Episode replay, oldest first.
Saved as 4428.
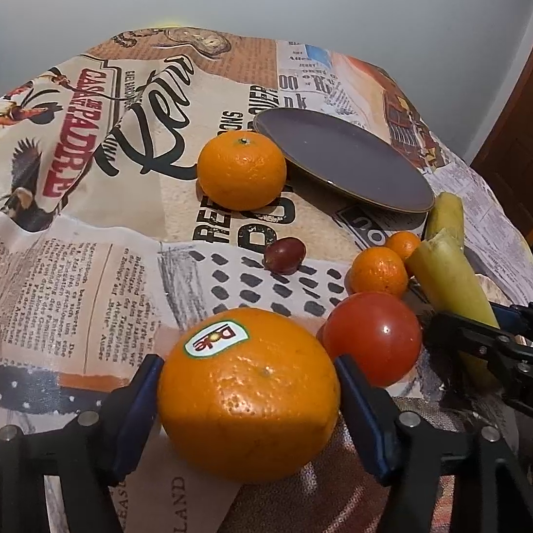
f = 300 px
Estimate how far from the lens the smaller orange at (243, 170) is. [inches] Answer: 7.3 inches
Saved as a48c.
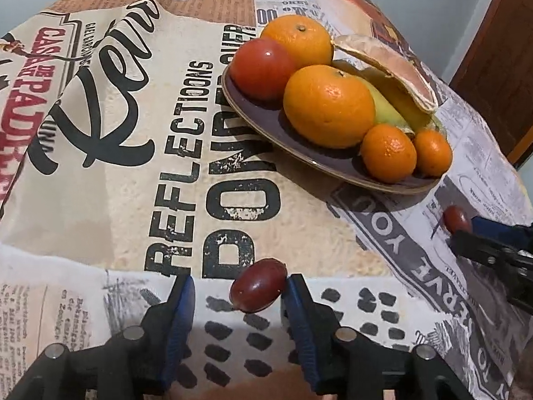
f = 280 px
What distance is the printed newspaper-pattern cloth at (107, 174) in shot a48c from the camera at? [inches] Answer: 5.9 inches
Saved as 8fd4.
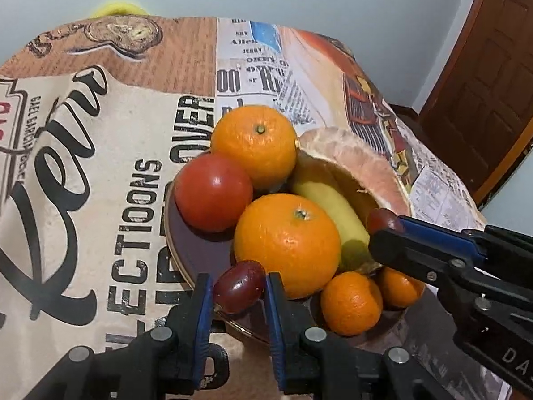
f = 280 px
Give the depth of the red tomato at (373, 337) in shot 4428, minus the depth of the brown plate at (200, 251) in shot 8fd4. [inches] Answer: -1.6 inches
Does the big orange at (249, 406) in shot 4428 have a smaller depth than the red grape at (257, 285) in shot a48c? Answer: Yes
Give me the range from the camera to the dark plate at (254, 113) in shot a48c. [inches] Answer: 6.7 inches
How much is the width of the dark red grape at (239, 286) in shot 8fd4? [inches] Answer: 1.0 inches
